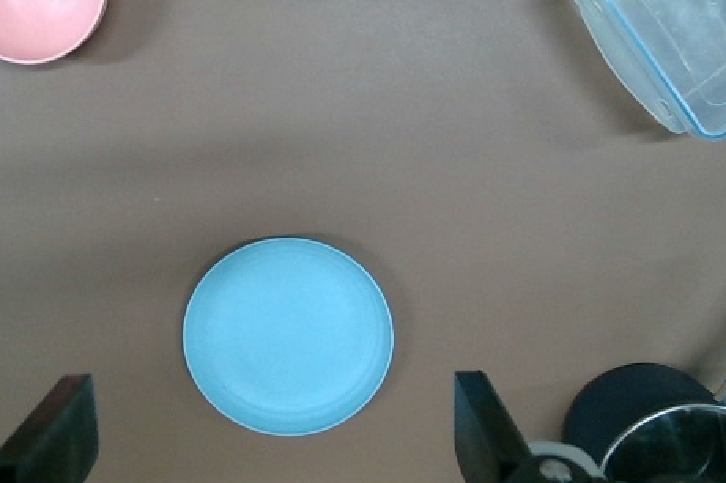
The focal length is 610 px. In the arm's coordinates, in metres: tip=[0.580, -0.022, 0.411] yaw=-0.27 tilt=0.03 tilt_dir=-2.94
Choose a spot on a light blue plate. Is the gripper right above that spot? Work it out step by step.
Light blue plate: at (287, 321)
Going straight down, the gripper lands at: (313, 165)
Gap right in the picture ≈ -0.027 m
Gap up in the picture ≈ -0.154 m
Picture right, in the arm's axes = (cos(yaw), sin(yaw)) = (cos(-0.27), sin(-0.27)) = (0.964, -0.267)
Picture up, in the arm's axes = (-sin(yaw), cos(yaw)) = (0.267, 0.964)
Move = gap right × picture right + gap up × picture up = -0.027 × (0.964, -0.267) + (-0.154) × (0.267, 0.964) = (-0.067, -0.141) m
New position = tip + move = (0.580, -0.022) + (-0.067, -0.141) = (0.513, -0.163) m
Length of the move = √((-0.067)² + (-0.141)²) = 0.156 m
Lined up (within 0.02 m)? 0.156 ≥ 0.02, so no
